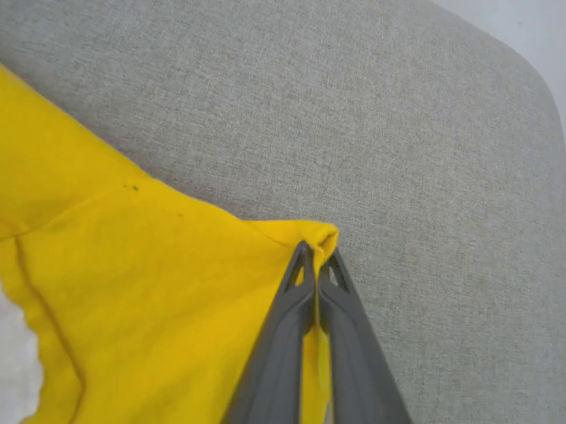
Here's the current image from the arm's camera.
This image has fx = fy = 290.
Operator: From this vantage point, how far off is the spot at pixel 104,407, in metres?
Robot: 0.105 metres, roughly.
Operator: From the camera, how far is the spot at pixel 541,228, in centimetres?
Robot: The depth is 18.8 centimetres.
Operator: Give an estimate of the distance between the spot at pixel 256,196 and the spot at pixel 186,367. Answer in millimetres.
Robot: Roughly 74 millimetres in a straight line.
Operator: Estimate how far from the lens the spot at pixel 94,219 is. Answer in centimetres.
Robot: About 11.6 centimetres from the camera.
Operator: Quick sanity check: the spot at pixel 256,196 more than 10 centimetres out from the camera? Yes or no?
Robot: Yes.
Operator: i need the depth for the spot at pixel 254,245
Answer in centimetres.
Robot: Somewhere near 12.7 centimetres.
